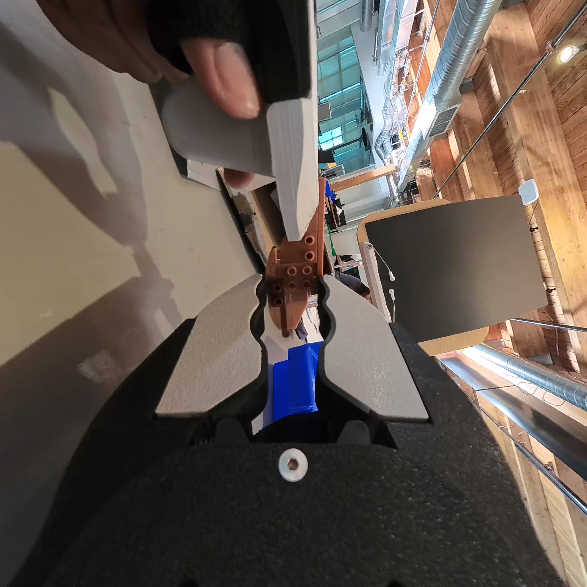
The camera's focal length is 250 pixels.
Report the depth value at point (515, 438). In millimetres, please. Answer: 4573 mm from the camera.
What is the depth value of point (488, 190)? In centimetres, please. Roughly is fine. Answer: Looks like 393 cm.
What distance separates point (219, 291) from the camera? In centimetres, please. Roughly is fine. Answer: Looks like 22 cm.
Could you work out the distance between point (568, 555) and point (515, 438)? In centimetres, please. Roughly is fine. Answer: I get 191 cm.
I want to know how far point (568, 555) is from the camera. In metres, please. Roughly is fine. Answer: 4.22 m, roughly.
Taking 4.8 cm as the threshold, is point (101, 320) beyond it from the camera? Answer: yes
